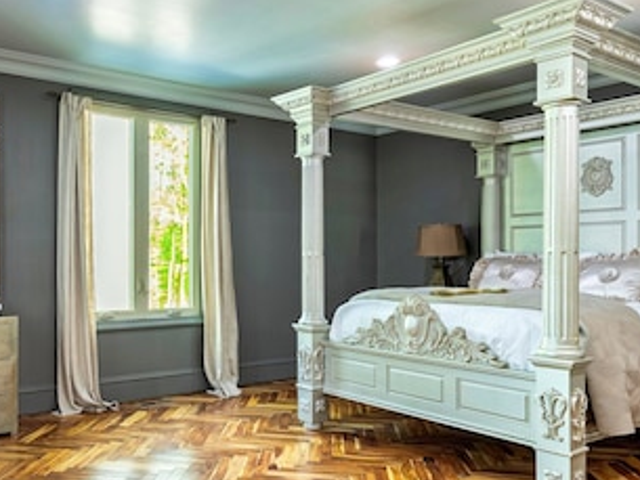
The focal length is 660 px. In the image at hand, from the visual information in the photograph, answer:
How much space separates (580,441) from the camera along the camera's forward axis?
328 centimetres

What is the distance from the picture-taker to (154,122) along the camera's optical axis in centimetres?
523

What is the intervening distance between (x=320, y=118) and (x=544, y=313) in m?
1.88

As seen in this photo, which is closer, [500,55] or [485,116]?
[500,55]

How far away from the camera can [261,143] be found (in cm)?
600

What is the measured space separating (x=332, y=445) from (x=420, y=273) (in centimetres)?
286

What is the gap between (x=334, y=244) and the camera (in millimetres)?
6617

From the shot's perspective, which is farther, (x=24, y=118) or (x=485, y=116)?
(x=485, y=116)

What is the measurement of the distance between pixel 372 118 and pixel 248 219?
174cm

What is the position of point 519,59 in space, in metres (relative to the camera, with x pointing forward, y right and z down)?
(3.45, 0.93, -0.88)

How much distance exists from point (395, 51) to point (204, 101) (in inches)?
65.4

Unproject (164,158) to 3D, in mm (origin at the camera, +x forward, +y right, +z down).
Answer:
(5301, -1287, -675)

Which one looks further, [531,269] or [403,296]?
[531,269]

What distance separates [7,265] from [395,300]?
103 inches

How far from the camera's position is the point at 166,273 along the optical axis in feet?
17.4

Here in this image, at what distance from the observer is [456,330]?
3772mm

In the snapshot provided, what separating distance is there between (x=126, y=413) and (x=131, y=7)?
9.23 feet

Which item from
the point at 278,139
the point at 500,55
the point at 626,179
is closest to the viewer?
the point at 500,55

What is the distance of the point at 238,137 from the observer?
19.1 feet

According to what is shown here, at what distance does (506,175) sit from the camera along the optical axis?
19.5 ft

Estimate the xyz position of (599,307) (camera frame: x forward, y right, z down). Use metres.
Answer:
(3.90, 1.44, 0.36)

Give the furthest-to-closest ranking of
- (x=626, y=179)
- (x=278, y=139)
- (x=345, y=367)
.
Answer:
1. (x=278, y=139)
2. (x=626, y=179)
3. (x=345, y=367)

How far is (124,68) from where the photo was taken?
4.69m
